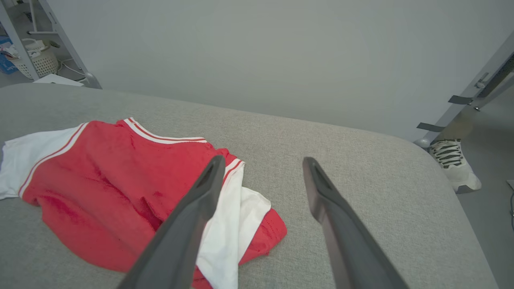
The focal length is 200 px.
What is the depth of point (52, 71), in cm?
119.6
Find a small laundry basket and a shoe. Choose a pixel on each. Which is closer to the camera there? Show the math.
Small laundry basket: at (45, 61), depth: about 113.8 cm
Shoe: at (445, 149), depth: about 67.2 cm
Comparison: 67.2 < 113.8
Answer: shoe
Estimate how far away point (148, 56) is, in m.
0.609
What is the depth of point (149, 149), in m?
0.305
